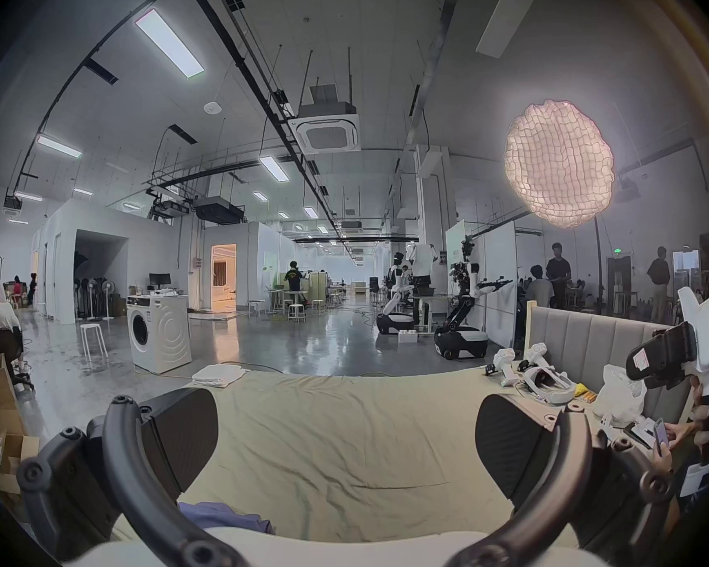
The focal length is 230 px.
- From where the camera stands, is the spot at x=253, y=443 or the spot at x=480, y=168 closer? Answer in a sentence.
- In the depth comparison of the spot at x=253, y=443 and the spot at x=480, y=168, the closer one is the spot at x=253, y=443.
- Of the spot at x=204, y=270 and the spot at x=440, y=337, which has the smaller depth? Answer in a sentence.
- Between the spot at x=204, y=270 and the spot at x=440, y=337, the lens is nearest to the spot at x=440, y=337.
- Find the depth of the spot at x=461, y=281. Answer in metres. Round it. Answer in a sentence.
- The spot at x=461, y=281 has a depth from the camera of 2.9 metres.
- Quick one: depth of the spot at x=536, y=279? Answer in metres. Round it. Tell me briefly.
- The spot at x=536, y=279 sits 3.0 metres from the camera.
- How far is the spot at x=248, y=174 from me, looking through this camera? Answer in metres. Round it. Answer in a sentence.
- Seen from the camera, the spot at x=248, y=174 lies at a depth of 6.7 metres.
